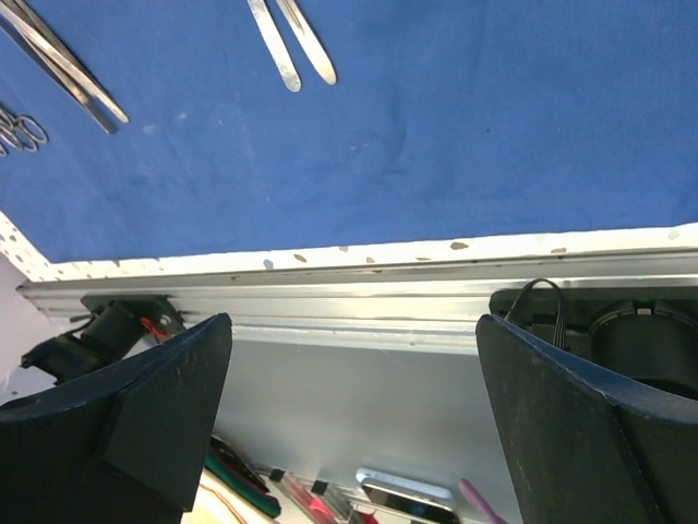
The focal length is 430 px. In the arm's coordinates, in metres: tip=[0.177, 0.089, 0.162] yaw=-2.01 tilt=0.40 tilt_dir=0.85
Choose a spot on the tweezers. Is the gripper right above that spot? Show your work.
Tweezers: pixel (57, 55)
Spot straight below the gripper: (453, 132)
Error right in the picture: about -0.295 m
Error up in the picture: about 0.012 m
Picture right, in the arm's axes = (cos(yaw), sin(yaw)) = (cos(-2.01), sin(-2.01)) = (-0.425, -0.905)
Picture up, in the arm's axes = (-sin(yaw), cos(yaw)) = (0.905, -0.425)
Move = error right * picture right + error up * picture up = -0.295 * (-0.425, -0.905) + 0.012 * (0.905, -0.425) = (0.136, 0.262) m
Target = tip + move = (0.177, 0.089) + (0.136, 0.262) = (0.313, 0.351) m
Length of the move = sqrt(0.136^2 + 0.262^2) = 0.295 m
Lined up (within 0.02 m)? 0.295 >= 0.02, so no
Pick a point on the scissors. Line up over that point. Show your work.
Scissors: pixel (23, 133)
Spot straight below the gripper: (453, 132)
Error right in the picture: about -0.410 m
Error up in the picture: about -0.075 m
Picture right, in the arm's axes = (cos(yaw), sin(yaw)) = (cos(-2.01), sin(-2.01)) = (-0.425, -0.905)
Picture up, in the arm's axes = (-sin(yaw), cos(yaw)) = (0.905, -0.425)
Move = error right * picture right + error up * picture up = -0.410 * (-0.425, -0.905) + (-0.075) * (0.905, -0.425) = (0.106, 0.403) m
Target = tip + move = (0.177, 0.089) + (0.106, 0.403) = (0.283, 0.492) m
Length of the move = sqrt(0.106^2 + 0.403^2) = 0.417 m
Lined up before moving (within 0.02 m)? 0.417 >= 0.02, so no
